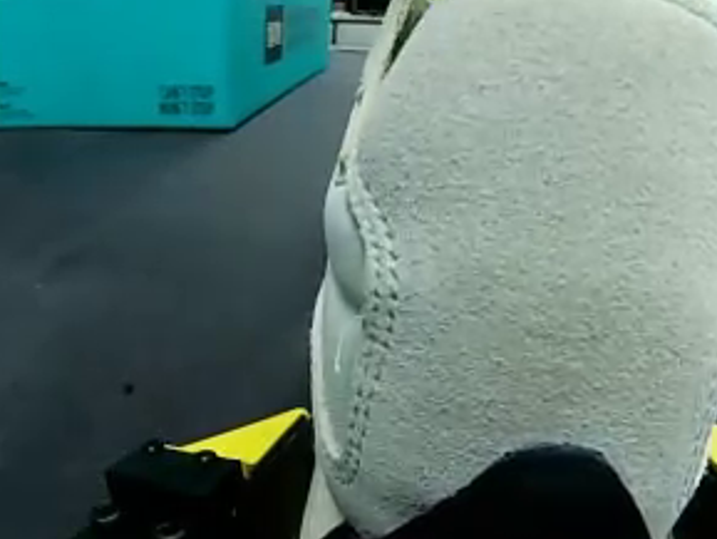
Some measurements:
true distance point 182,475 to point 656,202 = 7.9cm
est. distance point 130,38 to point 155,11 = 3.4cm
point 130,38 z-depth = 38.2cm
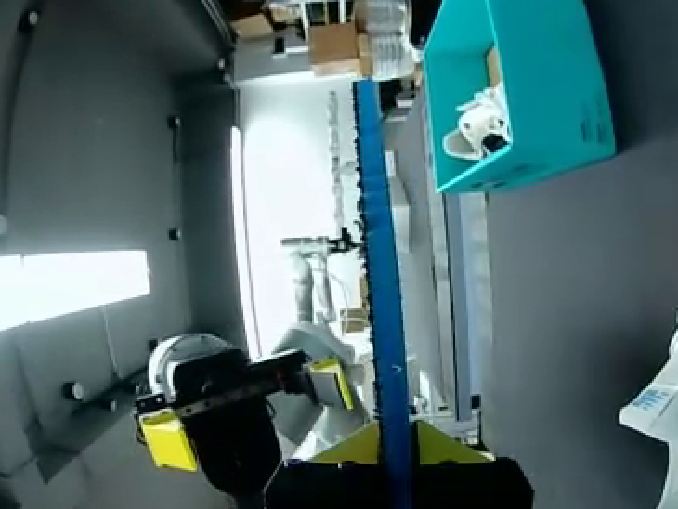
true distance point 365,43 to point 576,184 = 248.2cm
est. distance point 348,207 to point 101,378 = 307.4cm
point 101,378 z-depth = 289.8cm
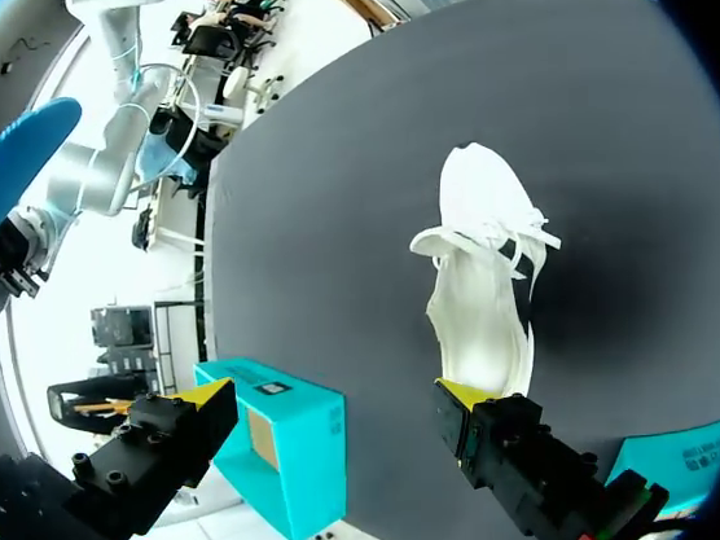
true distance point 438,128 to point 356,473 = 56.3cm
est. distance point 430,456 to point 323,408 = 17.8cm
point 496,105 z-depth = 27.2cm
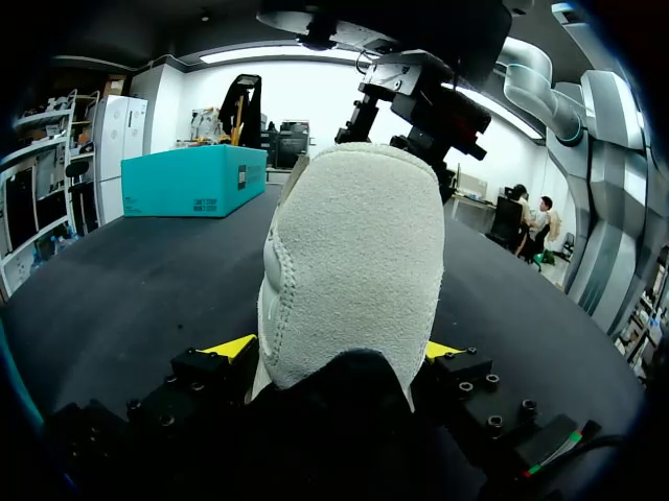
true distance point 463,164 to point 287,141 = 276.8cm
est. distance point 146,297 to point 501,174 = 466.0cm
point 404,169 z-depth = 7.8cm
